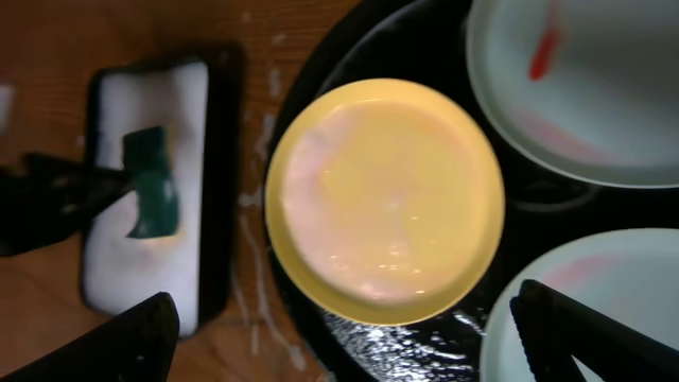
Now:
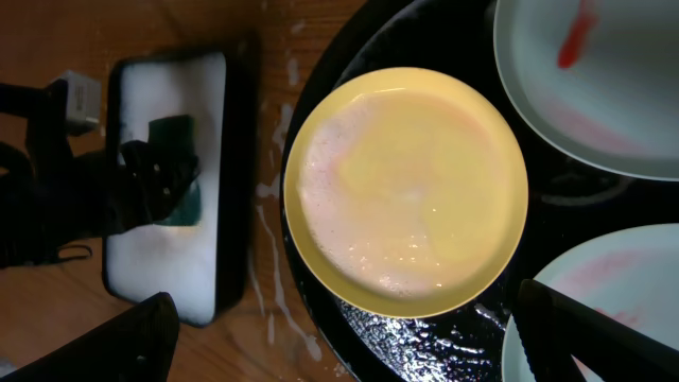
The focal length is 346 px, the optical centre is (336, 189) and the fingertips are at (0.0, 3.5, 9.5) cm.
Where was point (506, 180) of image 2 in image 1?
[482, 188]
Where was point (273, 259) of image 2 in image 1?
[256, 269]
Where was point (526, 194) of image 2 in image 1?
[503, 202]
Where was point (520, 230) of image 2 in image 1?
[497, 237]
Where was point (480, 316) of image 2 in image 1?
[459, 322]
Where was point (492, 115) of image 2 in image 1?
[468, 124]
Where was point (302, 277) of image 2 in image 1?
[286, 287]
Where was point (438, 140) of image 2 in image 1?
[417, 149]
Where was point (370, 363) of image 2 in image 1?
[354, 372]
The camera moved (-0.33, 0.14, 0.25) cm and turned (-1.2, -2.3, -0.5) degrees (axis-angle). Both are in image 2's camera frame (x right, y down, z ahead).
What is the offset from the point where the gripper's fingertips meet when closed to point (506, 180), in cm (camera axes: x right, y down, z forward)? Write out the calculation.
Match in image 1: (482, 188)
Lens distortion: small
Without the rotation = (482, 188) rotated by (1.2, 2.3, 0.5) degrees = (499, 182)
Disparity in x = 499 - 506 = -7 px, too small to triangulate
Depth: about 22.7 cm
Right of the camera = (x - centre x) * depth / focal length = (506 - 336) * 22.7 / 346 = 11.2 cm
Down from the camera = (y - centre y) * depth / focal length = (180 - 189) * 22.7 / 346 = -0.6 cm
From the fingertips = (right, down, depth) - fingertips = (11.2, -0.6, 22.7) - (0.0, 3.5, 9.5) = (11.2, -4.1, 13.2) cm
Would closing now pinch that exact spot? no
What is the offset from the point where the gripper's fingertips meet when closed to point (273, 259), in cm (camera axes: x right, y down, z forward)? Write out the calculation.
Match in image 1: (256, 269)
Lens distortion: small
Without the rotation = (256, 269) rotated by (1.2, 2.3, 0.5) degrees = (270, 260)
Disparity in x = 270 - 273 = -3 px, too small to triangulate
Depth: about 33.5 cm
Right of the camera = (x - centre x) * depth / focal length = (273 - 336) * 33.5 / 346 = -6.1 cm
Down from the camera = (y - centre y) * depth / focal length = (259 - 189) * 33.5 / 346 = 6.8 cm
From the fingertips = (right, down, depth) - fingertips = (-6.1, 6.8, 33.5) - (0.0, 3.5, 9.5) = (-6.1, 3.3, 24.0) cm
Would closing now pinch that exact spot? no
